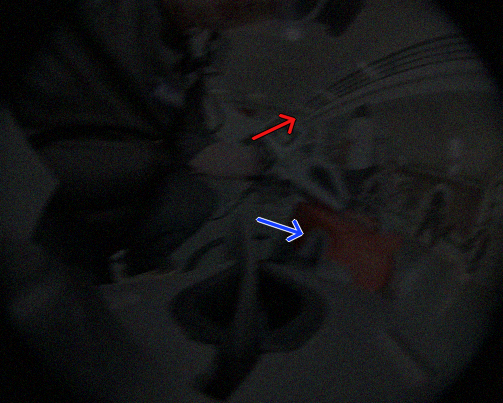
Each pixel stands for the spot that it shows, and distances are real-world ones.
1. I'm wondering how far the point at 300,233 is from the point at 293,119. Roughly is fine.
Approx. 7.00 m.
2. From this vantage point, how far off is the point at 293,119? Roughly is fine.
Approx. 5.28 m.
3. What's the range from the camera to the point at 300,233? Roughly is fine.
Approx. 0.18 m.
